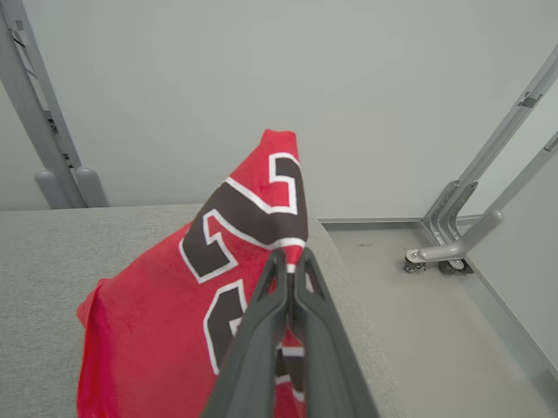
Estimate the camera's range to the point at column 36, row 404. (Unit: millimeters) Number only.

211

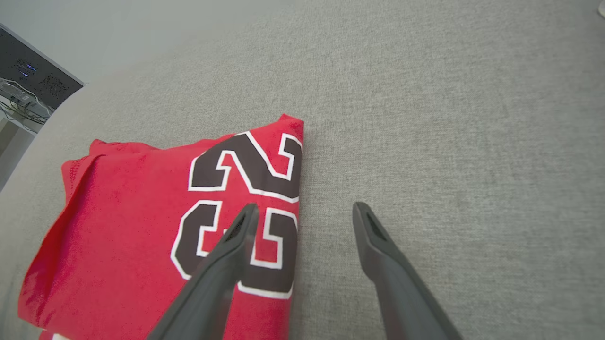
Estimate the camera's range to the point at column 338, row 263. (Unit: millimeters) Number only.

126

